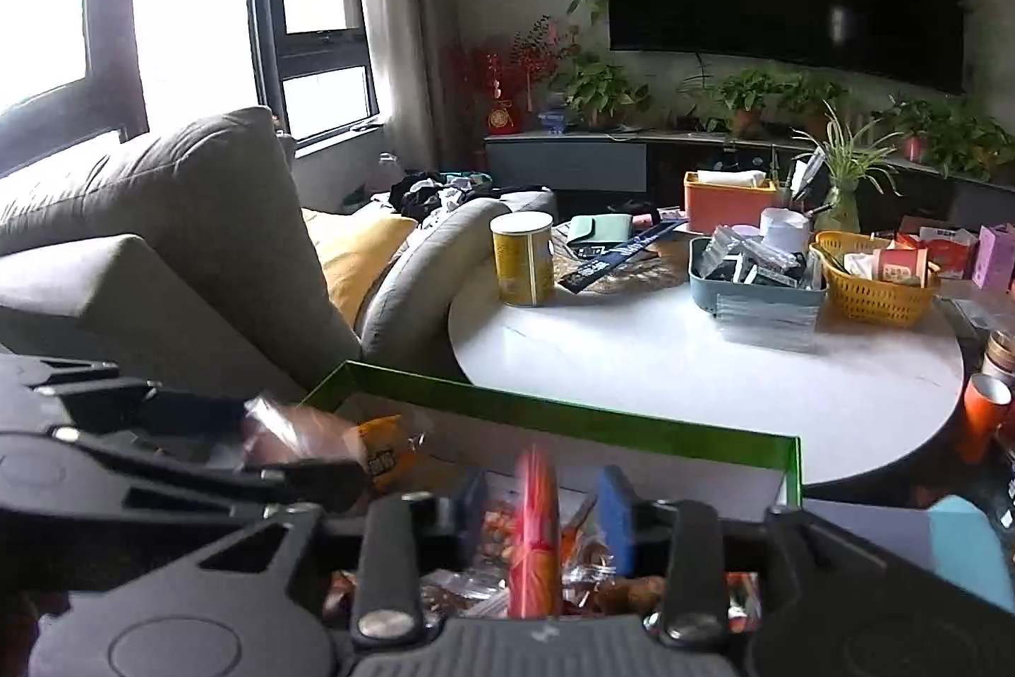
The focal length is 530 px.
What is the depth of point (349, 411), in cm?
32.7
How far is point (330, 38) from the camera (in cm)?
166.2
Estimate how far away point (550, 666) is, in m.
0.05
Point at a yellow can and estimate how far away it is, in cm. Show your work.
Pixel: (523, 259)
Edges: (495, 258), (551, 258)
Apparent size = 551 - 495 = 56 px
Real size ≈ 7.9 cm
Depth = focal length · real size / apparent size = 530 · 7.9 / 56 = 74.8 cm
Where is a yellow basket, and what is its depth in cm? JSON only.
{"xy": [868, 301], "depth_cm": 62.2}
